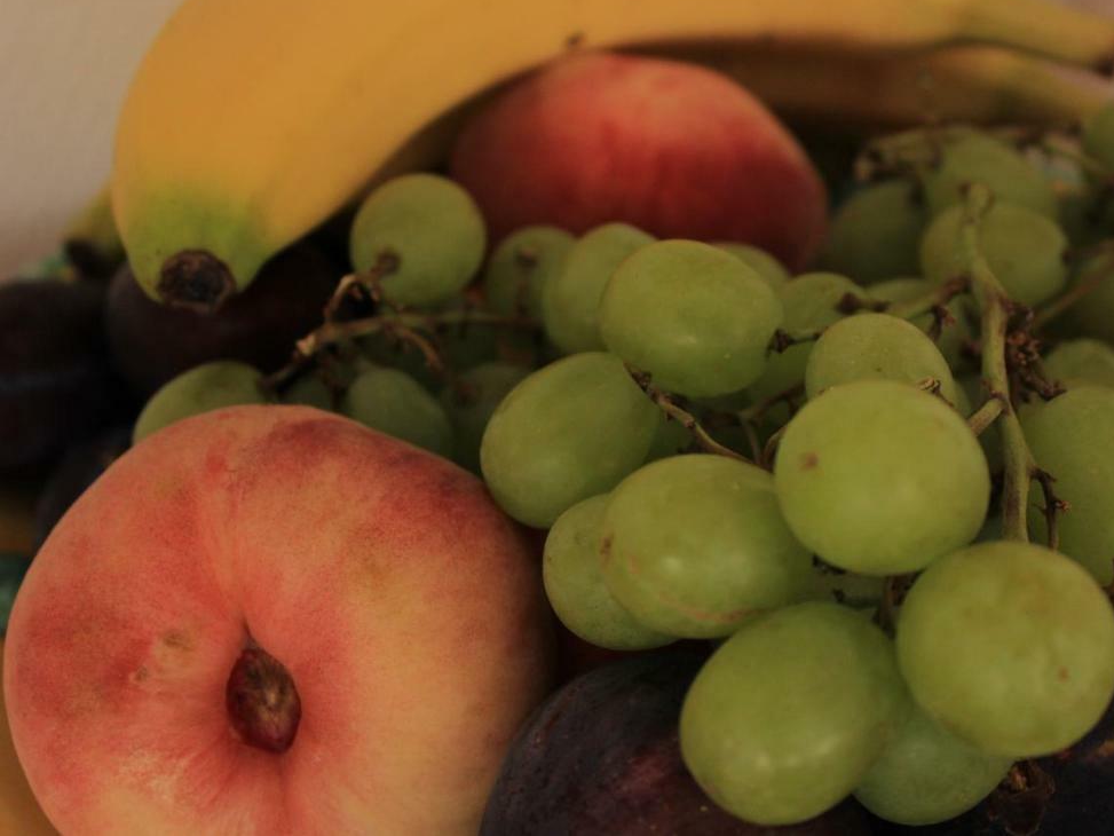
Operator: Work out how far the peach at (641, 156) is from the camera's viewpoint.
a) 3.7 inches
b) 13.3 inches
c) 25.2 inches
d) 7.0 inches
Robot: b)
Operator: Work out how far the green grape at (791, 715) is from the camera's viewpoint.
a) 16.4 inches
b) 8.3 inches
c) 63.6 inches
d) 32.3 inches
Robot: b)
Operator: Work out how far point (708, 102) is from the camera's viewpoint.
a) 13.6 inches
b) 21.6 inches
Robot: a)
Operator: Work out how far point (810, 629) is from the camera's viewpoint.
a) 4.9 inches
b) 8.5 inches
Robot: b)
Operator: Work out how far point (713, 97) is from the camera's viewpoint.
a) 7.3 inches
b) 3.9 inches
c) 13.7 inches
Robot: c)
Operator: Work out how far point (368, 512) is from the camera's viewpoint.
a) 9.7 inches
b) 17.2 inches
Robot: a)
